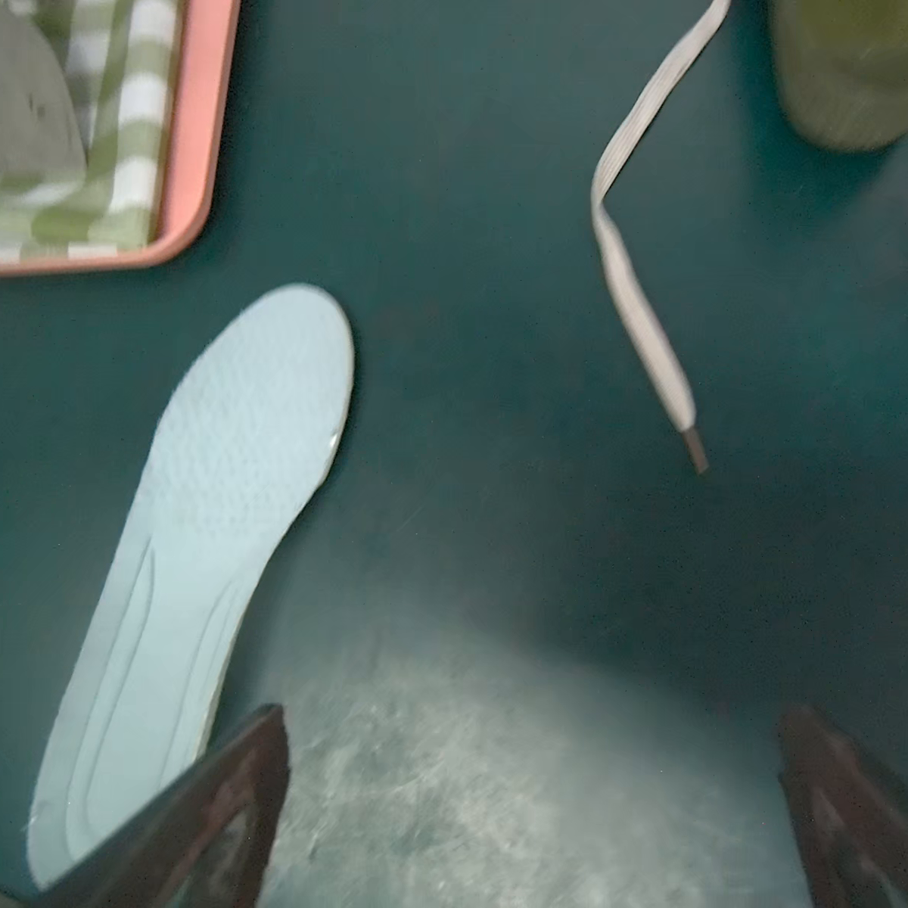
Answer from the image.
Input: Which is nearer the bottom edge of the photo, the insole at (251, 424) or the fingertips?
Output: the fingertips
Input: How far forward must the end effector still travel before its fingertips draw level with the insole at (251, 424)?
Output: 15.3 centimetres
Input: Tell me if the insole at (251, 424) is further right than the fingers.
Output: nope
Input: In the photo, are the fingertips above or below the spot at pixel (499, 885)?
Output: above
